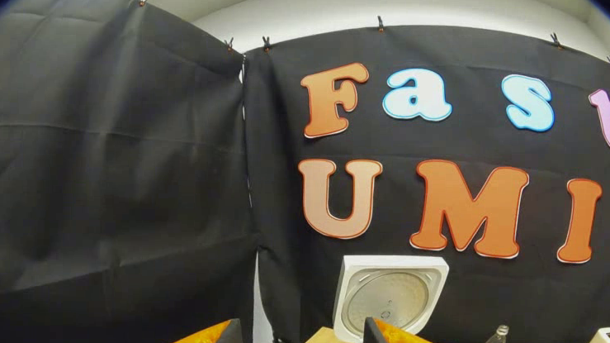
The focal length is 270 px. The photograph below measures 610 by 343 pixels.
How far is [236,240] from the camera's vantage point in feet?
3.31

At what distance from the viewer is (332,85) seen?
0.99 metres

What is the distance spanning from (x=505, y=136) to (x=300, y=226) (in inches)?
34.48

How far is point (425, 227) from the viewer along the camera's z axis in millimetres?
748

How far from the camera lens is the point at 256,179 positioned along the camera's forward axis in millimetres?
1138

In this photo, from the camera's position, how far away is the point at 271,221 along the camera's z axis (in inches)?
43.67

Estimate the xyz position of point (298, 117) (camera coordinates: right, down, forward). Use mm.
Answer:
(-26, -251, 1062)

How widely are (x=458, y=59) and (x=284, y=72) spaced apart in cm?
73.2

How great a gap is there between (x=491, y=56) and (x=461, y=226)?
709 mm

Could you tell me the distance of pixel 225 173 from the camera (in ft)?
3.38

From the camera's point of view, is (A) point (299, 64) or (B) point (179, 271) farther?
(A) point (299, 64)

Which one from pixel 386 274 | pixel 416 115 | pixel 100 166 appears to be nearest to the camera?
pixel 386 274

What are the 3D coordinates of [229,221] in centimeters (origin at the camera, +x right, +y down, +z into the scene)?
(-30.3, 22.1, 99.8)

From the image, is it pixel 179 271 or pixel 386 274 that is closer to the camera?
pixel 386 274

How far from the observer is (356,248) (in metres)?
0.89

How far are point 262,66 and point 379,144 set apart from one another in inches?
29.37

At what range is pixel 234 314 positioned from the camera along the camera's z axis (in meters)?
0.91

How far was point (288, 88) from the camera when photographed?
1105 mm

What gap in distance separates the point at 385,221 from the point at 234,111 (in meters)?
0.82

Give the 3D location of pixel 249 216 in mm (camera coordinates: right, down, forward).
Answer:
(-244, 219, 1125)

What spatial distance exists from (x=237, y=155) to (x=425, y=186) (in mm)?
764

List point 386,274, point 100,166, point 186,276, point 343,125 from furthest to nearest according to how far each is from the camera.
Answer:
point 343,125 → point 186,276 → point 100,166 → point 386,274

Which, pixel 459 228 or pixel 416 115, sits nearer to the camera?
pixel 459 228
